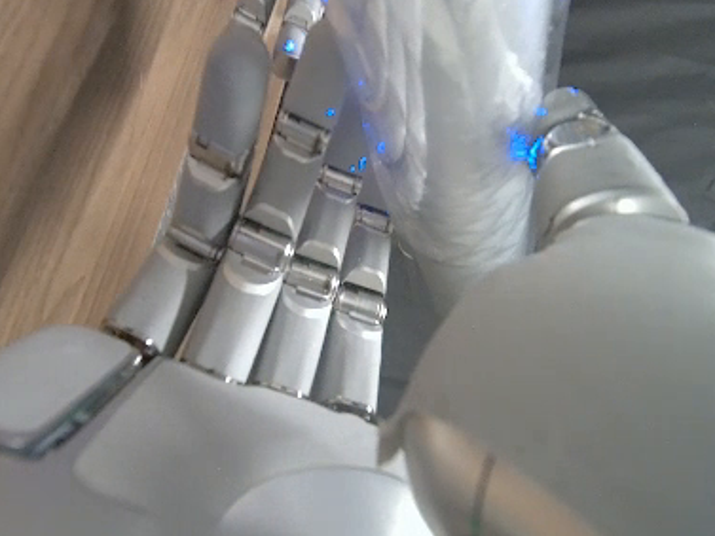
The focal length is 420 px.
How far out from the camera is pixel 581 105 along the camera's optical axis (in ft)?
0.390

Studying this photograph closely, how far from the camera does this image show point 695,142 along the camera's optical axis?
2.756 ft

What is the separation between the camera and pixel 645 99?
0.869 metres

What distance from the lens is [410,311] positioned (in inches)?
25.17

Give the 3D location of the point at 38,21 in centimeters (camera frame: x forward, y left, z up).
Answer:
(17.7, 14.0, 10.0)

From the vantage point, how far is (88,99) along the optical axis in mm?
219

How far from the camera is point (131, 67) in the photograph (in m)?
0.257

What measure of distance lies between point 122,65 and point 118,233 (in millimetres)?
97

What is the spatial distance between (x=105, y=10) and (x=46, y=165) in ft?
0.288

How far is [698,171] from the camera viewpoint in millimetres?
817

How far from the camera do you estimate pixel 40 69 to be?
183 millimetres

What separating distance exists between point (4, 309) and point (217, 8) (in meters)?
0.315

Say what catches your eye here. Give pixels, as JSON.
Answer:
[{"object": "wrapped roll", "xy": [476, 61]}]

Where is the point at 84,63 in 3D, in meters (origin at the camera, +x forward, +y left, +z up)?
(0.212, 0.143, 0.099)
